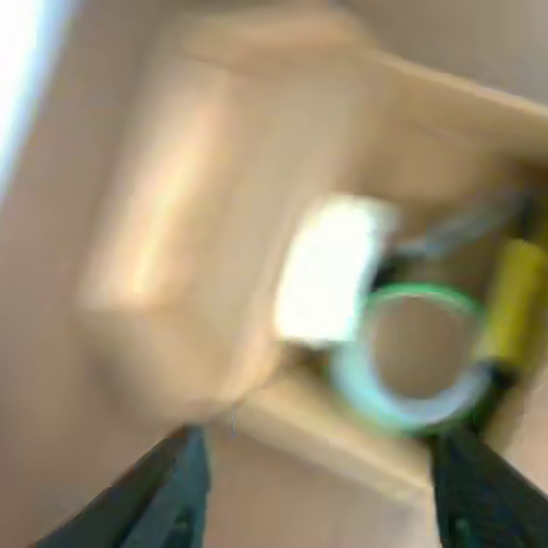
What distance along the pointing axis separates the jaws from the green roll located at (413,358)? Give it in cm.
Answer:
21.4 cm
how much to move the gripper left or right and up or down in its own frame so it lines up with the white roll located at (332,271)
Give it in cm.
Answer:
right: 0.2 cm, down: 5.6 cm
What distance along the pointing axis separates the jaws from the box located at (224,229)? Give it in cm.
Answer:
28.8 cm
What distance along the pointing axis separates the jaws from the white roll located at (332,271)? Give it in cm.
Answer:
19.7 cm
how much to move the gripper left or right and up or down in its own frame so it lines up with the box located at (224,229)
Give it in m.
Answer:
left: 0.081 m, down: 0.064 m
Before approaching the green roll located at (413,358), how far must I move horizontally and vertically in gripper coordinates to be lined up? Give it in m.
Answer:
right: 0.058 m, down: 0.132 m
